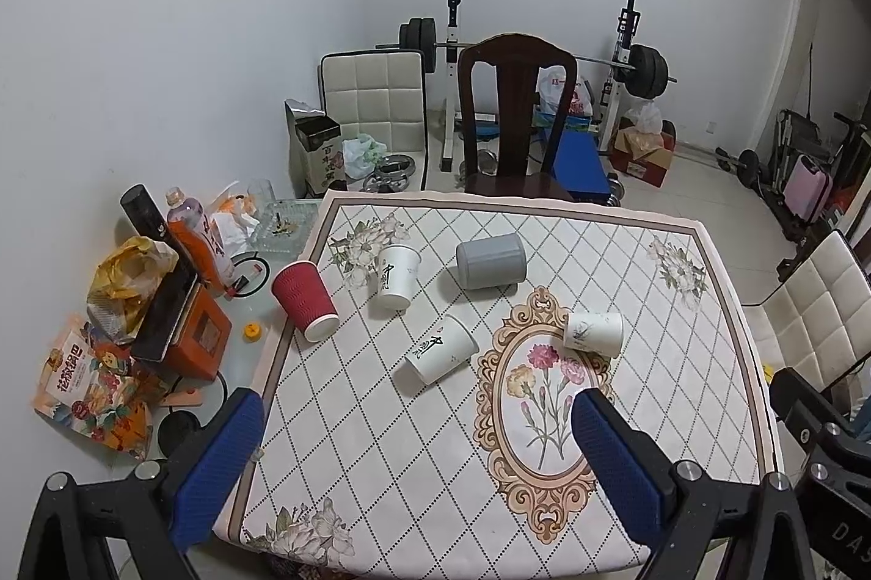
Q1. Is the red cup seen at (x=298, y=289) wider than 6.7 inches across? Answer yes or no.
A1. no

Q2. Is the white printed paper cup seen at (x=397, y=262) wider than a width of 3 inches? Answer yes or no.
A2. no

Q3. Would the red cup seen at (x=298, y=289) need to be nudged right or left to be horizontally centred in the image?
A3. right

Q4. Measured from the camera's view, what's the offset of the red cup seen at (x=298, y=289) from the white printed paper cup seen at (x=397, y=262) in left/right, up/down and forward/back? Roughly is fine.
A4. 6 inches to the left, 2 inches down, 2 inches back

